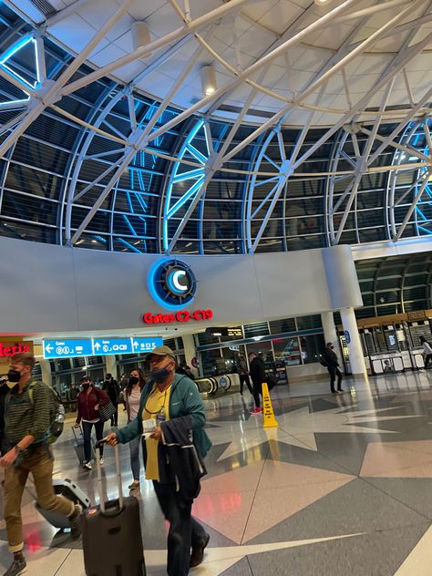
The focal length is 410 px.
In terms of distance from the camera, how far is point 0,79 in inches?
559

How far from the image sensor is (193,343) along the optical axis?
28672mm

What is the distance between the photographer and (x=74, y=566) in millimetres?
3779

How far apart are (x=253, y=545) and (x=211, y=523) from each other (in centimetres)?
80

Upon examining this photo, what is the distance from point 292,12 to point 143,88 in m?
6.12

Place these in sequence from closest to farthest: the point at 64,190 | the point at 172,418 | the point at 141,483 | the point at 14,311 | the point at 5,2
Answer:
the point at 172,418, the point at 141,483, the point at 5,2, the point at 14,311, the point at 64,190

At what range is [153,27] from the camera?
1278 centimetres

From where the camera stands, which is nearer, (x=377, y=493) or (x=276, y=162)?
(x=377, y=493)

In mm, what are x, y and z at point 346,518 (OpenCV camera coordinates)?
(1246, 2192, 3936)

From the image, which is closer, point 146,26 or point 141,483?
point 141,483

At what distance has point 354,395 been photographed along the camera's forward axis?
13625 millimetres

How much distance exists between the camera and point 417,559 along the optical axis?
3.02 m

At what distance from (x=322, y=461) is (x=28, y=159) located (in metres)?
15.7

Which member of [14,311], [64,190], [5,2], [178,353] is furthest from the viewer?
[178,353]

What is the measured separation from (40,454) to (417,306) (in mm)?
33182

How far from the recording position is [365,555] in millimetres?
3189

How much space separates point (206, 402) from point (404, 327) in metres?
13.1

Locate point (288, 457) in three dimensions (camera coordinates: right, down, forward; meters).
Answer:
(1.16, 2.71, 6.60)

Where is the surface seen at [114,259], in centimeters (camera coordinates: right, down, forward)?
(-454, -128, 1847)

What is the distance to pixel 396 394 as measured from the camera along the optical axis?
1218 centimetres

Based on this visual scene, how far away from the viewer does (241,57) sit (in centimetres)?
1483

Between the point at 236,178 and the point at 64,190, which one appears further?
the point at 236,178

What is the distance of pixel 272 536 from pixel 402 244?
24669 millimetres
